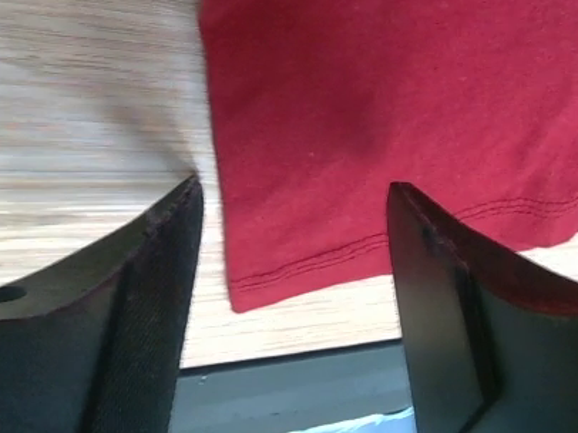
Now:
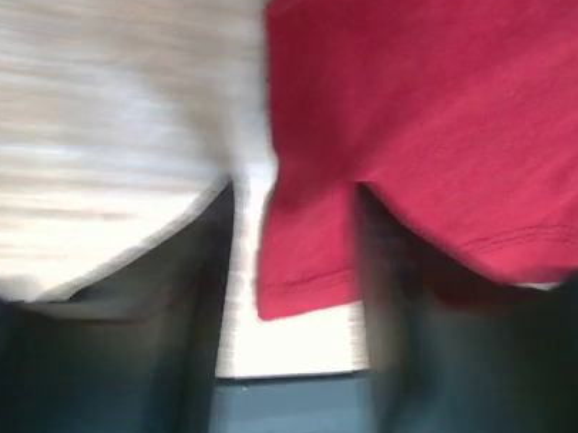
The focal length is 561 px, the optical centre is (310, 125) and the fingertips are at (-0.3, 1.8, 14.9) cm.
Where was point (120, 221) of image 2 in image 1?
[60, 223]
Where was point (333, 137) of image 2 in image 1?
[283, 130]
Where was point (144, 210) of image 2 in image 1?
[86, 210]
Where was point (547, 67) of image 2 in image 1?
[495, 49]
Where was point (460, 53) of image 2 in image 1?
[405, 40]
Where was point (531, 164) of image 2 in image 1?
[489, 143]
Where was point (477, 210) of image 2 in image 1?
[440, 190]
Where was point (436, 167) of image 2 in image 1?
[395, 153]
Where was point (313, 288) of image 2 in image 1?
[283, 277]
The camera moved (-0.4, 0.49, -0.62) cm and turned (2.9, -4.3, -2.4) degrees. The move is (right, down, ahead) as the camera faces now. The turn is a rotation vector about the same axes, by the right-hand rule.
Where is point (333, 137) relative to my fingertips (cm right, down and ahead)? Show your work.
Same point in image 1: (283, 130)
Lens distortion: small
Without the rotation = (283, 130) rotated by (-2.9, 4.3, 2.4) degrees = (324, 158)
Shift in y = 158 - 137 = 21 px
Pixels from centre = 158 - 125 = 33 px
Depth = (focal length · move down - pixels from centre · move ahead) / shift = (561 · 0.49 - 33 · (-0.62)) / 21 = (274.89 - (-20.46)) / 21 = 295.35 / 21 = 14.1 cm
Right of the camera = (x - centre x) · depth / focal length = (333 - 310) · 14.1 / 561 = 0.6 cm
Down from the camera = (y - centre y) · depth / focal length = (137 - 125) · 14.1 / 561 = 0.3 cm
From the fingertips = (right, down, depth) - fingertips = (0.6, 0.3, 14.1) - (-0.3, 1.8, 14.9) = (0.9, -1.5, -0.8) cm
Is that point where the fingertips would close? maybe
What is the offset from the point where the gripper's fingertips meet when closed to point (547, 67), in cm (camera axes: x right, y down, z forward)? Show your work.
Same point in image 1: (495, 49)
Lens distortion: small
Without the rotation = (495, 49) rotated by (-2.9, 4.3, 2.4) degrees = (544, 85)
Shift in y = 85 - 67 = 18 px
Pixels from centre = 85 - 125 = -40 px
Depth = (focal length · move down - pixels from centre · move ahead) / shift = (561 · 0.49 - (-40) · (-0.62)) / 18 = (274.89 - 24.8) / 18 = 250.09 / 18 = 13.9 cm
Right of the camera = (x - centre x) · depth / focal length = (547 - 310) · 13.9 / 561 = 5.9 cm
Down from the camera = (y - centre y) · depth / focal length = (67 - 125) · 13.9 / 561 = -1.4 cm
From the fingertips = (right, down, depth) - fingertips = (5.9, -1.4, 13.9) - (-0.3, 1.8, 14.9) = (6.2, -3.2, -1.0) cm
Is that point where the fingertips would close? no
